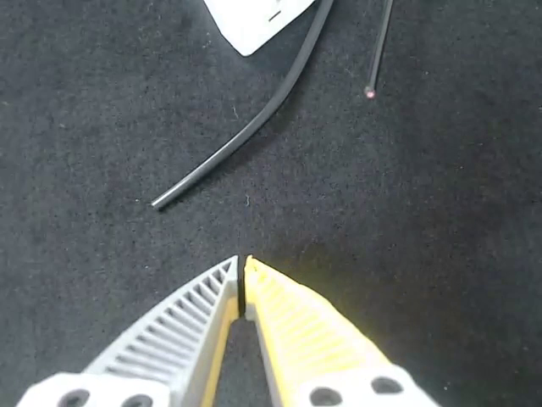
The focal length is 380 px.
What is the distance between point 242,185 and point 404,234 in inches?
2.54

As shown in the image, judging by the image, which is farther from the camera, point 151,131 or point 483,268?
point 151,131

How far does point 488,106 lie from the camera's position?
0.153 meters

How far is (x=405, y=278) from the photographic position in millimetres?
142

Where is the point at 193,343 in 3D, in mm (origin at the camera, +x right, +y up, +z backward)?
(-15, -32, -87)

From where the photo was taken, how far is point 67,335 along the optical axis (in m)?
0.147

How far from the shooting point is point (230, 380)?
139 mm

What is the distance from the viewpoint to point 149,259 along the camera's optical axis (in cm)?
15.1

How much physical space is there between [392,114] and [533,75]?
5.9 cm

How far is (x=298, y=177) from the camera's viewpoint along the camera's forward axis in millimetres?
153

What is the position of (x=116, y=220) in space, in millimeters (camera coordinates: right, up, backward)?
(-58, -9, -155)

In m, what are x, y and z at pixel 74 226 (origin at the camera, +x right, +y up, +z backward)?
(-0.075, -0.011, -0.156)

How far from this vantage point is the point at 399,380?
72 millimetres

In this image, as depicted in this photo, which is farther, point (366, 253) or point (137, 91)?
point (137, 91)

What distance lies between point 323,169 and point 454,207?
5.1 centimetres

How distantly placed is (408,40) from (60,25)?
0.508ft

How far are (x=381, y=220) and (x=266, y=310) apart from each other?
0.066 metres

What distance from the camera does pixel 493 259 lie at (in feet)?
0.462

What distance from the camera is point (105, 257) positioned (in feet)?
0.499

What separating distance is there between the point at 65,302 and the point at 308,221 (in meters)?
0.099
